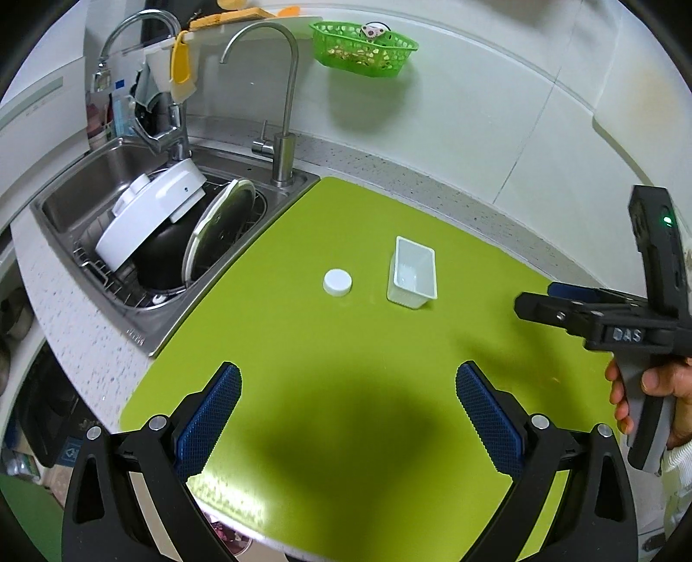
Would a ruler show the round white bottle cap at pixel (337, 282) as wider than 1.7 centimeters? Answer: Yep
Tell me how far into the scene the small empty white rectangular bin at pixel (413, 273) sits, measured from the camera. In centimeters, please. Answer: 34.1 centimeters
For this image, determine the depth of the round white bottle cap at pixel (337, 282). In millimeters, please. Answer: 298 millimeters
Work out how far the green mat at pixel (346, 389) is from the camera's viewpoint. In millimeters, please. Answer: 237 millimeters
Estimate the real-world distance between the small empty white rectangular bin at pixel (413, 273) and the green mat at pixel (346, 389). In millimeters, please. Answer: 178 millimeters
